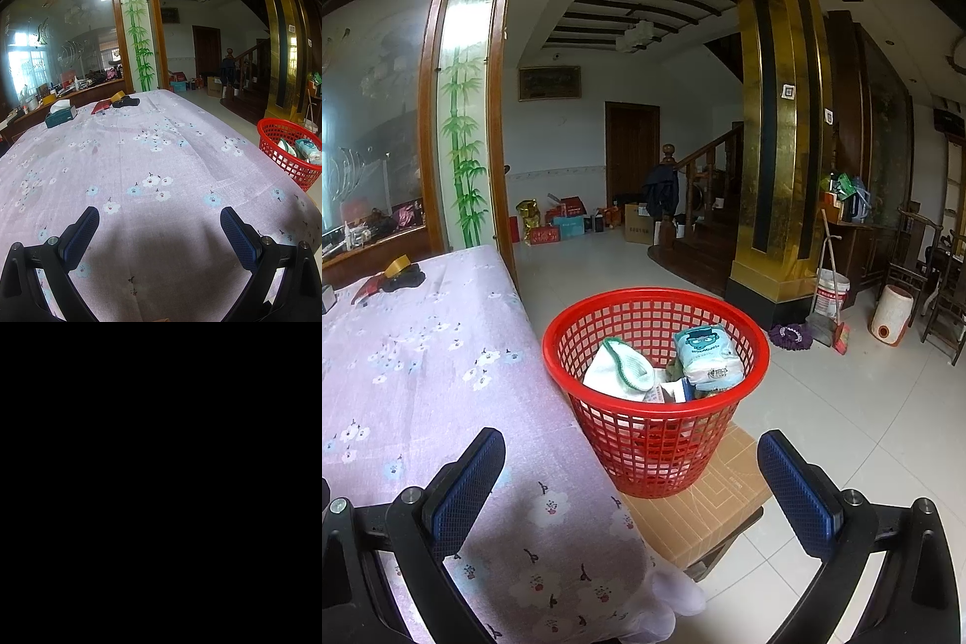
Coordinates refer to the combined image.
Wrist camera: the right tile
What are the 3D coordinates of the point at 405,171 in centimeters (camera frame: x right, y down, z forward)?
(-86.1, -57.7, 75.7)

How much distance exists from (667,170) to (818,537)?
3.062 metres

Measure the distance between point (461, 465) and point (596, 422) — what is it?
0.159 metres

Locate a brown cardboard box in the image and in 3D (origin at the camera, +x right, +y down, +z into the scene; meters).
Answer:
(699,515), at (0.063, 0.211, 0.281)

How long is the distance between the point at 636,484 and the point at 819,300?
2.106 metres

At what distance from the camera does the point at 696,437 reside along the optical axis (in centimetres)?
23.4

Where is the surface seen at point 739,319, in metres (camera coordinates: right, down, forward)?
(0.102, -0.003, 0.317)

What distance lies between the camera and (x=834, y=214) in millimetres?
1636

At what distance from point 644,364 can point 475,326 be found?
227 millimetres

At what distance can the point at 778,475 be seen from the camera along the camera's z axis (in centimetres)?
8.5

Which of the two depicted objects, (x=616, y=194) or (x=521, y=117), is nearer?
(x=521, y=117)

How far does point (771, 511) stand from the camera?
833 mm

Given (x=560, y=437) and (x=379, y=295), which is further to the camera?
(x=379, y=295)

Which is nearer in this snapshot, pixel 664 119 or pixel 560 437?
pixel 560 437

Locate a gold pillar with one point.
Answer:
(778, 163)

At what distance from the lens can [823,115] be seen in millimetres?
1315

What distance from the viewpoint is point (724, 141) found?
295.9 cm

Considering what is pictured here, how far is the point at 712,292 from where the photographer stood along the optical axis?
7.766ft

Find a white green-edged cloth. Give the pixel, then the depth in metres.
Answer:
[622, 369], 0.267 metres

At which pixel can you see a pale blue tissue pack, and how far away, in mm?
(709, 357), 263 mm

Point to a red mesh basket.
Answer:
[657,387]

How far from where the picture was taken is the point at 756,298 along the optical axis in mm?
1934
